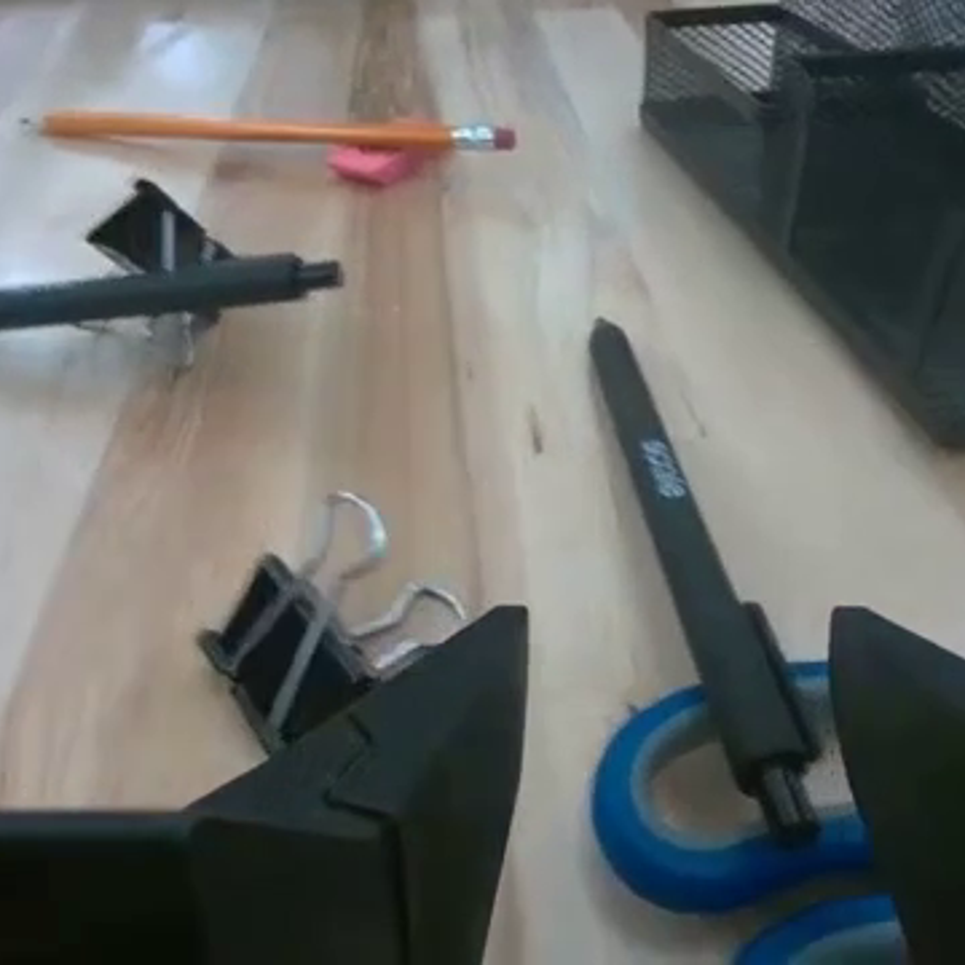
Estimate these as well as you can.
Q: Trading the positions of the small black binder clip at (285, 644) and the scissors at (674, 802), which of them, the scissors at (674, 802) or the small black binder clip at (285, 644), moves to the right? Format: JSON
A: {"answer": "the small black binder clip"}
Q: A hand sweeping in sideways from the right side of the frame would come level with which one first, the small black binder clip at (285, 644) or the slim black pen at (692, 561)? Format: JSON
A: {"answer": "the slim black pen"}
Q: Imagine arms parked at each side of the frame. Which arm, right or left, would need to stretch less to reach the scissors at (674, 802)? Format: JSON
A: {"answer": "right"}
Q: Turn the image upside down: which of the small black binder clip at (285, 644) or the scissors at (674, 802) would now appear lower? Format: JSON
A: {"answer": "the small black binder clip"}
